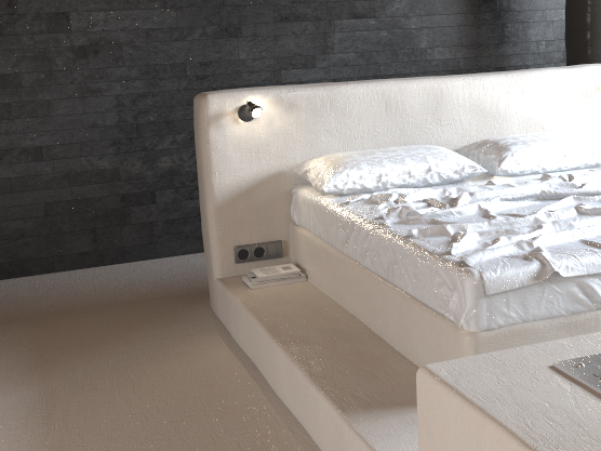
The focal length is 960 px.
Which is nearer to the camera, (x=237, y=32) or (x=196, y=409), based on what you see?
(x=196, y=409)

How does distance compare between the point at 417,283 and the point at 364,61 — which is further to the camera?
the point at 364,61

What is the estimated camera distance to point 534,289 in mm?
3054

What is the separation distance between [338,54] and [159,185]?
1.45 meters

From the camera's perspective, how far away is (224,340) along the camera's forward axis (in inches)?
177

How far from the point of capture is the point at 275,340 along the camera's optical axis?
3795 mm

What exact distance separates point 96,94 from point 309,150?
1703mm

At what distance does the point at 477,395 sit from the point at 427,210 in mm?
1719

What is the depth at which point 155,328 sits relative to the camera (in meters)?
4.75

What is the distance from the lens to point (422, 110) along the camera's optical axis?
4.95 meters

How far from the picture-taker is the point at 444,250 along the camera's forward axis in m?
3.29

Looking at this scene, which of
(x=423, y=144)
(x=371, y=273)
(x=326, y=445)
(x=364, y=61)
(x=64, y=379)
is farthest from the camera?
(x=364, y=61)

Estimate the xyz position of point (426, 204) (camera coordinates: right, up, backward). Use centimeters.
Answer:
(54, 9, -407)

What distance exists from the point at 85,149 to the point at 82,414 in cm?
250

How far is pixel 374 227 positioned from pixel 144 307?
1789 mm

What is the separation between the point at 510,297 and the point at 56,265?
3.64m

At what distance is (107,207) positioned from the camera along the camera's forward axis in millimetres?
6004

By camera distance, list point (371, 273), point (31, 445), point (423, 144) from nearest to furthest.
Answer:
1. point (31, 445)
2. point (371, 273)
3. point (423, 144)

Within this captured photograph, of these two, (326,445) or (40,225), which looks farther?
(40,225)

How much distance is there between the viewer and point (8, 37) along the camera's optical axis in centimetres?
565

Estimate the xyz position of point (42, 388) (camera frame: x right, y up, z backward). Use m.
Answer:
(-1.05, -0.66, -4.05)

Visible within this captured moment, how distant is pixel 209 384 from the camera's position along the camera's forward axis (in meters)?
3.96

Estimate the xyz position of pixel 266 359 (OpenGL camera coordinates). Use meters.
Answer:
(-0.13, -0.54, -3.92)
